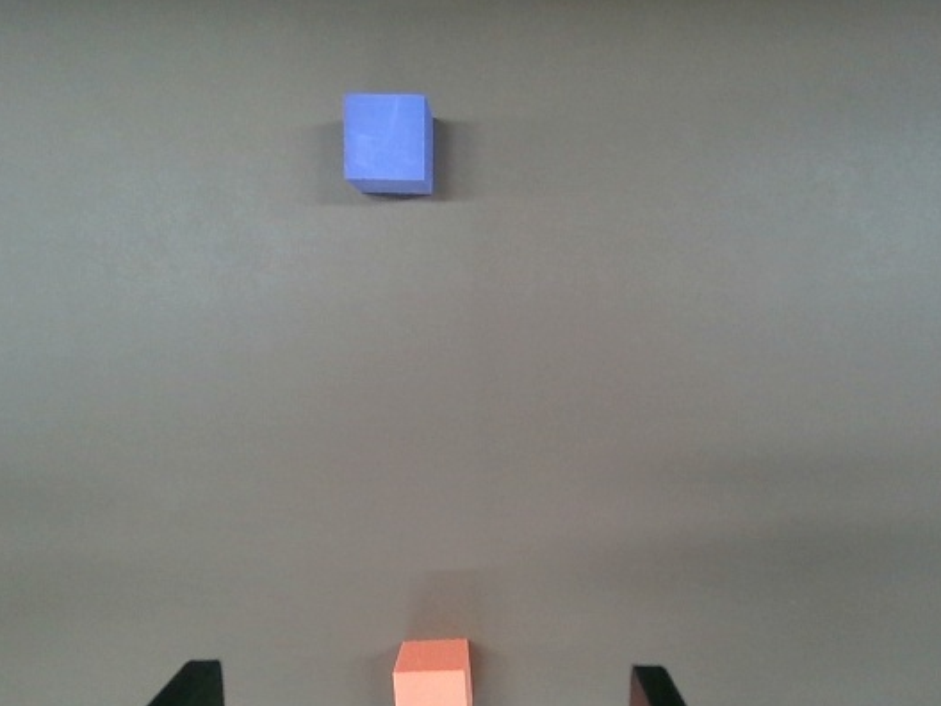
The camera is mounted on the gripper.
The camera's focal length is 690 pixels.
(1) To push the purple block seen at x=387, y=141 toward the gripper, which side of it should your hand go on, right or left, as seen from the camera?
Solution: left
(2) If the photo is revealed on screen with an upward wipe, which of the orange block seen at x=433, y=687 or the purple block seen at x=387, y=141 shows up first?
Solution: the orange block
